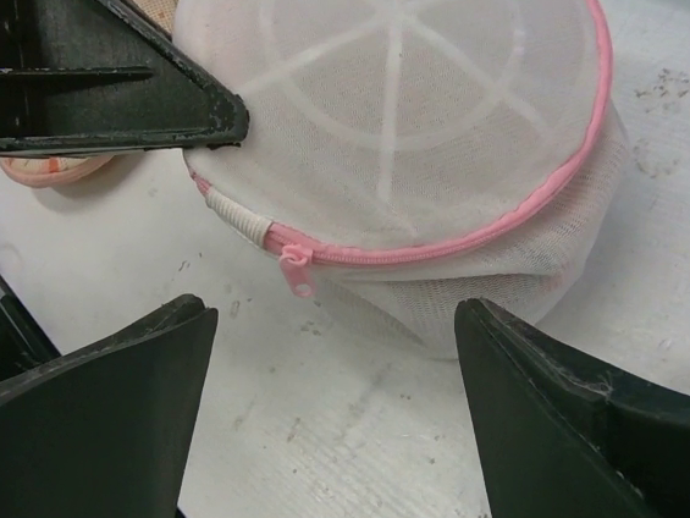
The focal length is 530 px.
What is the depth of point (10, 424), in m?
0.06
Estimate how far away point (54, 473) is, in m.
0.07
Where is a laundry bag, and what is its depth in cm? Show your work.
Location: (417, 181)
Endpoints: (185, 153), (625, 153)
Size in pixels = 625 - 185 = 440 px
Actual size: about 16.1 cm
Distance = focal length * actual size / size in pixels = 530 * 16.1 / 440 = 19.4 cm
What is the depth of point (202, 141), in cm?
17.4
